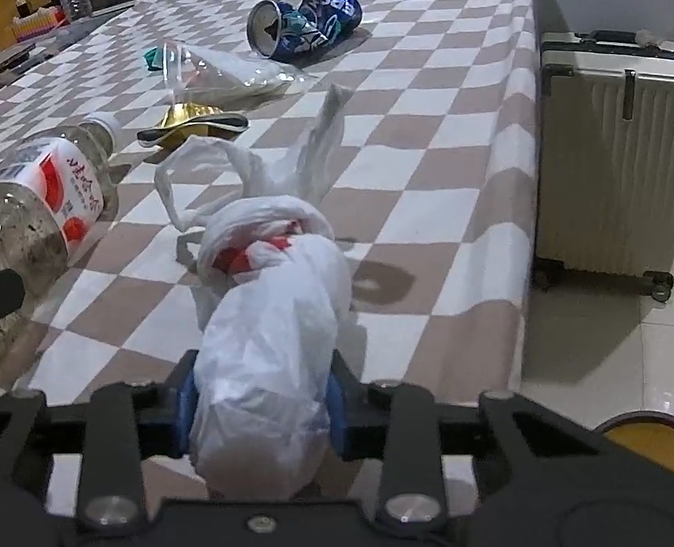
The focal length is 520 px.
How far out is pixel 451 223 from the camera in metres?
0.225

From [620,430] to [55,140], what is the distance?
2.457 ft

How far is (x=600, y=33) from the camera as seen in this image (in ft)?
2.931

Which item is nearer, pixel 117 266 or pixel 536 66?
pixel 117 266

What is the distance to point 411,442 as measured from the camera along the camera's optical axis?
3.02 inches

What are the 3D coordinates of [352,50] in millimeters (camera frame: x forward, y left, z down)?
(427, -17, -196)

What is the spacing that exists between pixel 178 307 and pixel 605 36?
104.4 centimetres

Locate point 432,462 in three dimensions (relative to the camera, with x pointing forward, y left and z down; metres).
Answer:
(0.071, -0.014, 0.028)

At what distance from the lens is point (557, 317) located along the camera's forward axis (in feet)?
3.608

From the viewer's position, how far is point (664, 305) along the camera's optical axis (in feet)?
3.447

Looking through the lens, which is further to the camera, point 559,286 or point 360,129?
point 559,286

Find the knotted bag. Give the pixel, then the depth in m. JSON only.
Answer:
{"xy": [271, 335], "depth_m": 0.115}

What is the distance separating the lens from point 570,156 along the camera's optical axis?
3.064 ft

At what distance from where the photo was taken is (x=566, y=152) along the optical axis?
93.5 centimetres

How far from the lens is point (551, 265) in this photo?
3.720 ft

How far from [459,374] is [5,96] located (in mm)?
733

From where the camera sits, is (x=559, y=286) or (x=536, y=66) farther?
(x=559, y=286)

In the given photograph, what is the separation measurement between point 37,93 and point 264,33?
38.2 centimetres
